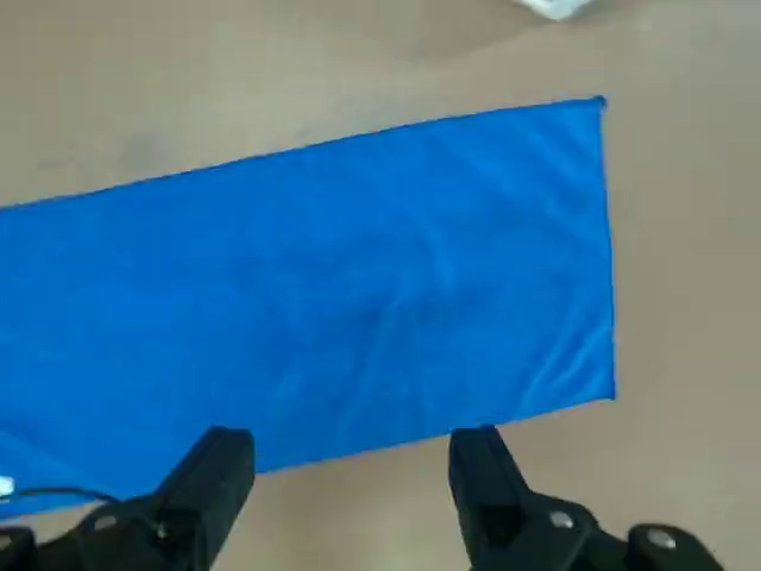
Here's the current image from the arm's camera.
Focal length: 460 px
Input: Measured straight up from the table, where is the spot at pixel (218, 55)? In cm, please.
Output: It's 0.0 centimetres up.
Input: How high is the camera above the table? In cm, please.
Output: It's 47.7 centimetres up.
